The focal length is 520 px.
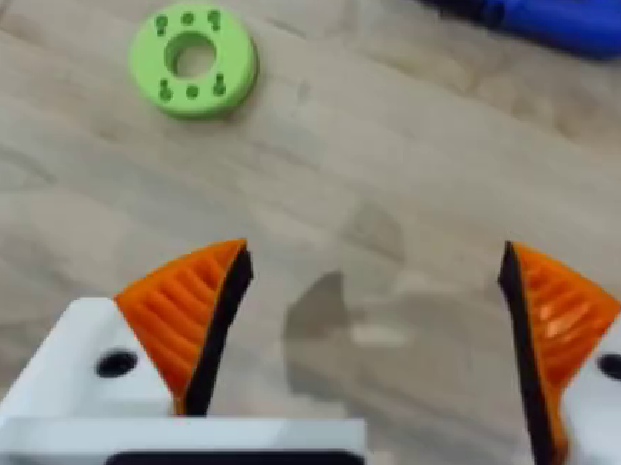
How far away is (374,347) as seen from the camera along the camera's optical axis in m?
0.366

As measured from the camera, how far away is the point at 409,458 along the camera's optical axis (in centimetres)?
35.5

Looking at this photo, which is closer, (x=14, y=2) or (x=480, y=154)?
(x=480, y=154)

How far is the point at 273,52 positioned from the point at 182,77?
0.072 metres

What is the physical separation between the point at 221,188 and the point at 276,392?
152 mm

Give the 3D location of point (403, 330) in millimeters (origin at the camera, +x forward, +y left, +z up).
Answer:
(365, -66, -69)

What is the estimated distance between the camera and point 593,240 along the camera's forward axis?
357mm

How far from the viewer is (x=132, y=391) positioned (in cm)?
13.7

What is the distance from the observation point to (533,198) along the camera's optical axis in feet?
1.198

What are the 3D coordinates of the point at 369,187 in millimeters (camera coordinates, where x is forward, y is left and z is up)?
(380, -43, 33)

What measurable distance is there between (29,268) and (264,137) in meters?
0.196

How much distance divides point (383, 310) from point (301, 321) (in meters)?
0.058

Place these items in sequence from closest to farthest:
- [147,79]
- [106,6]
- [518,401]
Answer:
[518,401] → [147,79] → [106,6]

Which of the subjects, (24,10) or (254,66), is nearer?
(254,66)

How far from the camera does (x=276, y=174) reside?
389 mm

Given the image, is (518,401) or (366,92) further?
(366,92)

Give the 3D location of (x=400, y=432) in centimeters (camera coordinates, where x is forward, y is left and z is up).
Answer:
(35.7, -6.2, -13.7)

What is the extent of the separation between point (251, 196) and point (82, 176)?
0.423ft

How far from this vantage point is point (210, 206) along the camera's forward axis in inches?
15.42

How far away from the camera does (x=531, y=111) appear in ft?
1.225

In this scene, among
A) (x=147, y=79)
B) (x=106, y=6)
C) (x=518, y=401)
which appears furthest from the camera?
(x=106, y=6)

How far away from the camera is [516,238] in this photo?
363 millimetres

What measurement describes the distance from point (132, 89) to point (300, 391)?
259mm
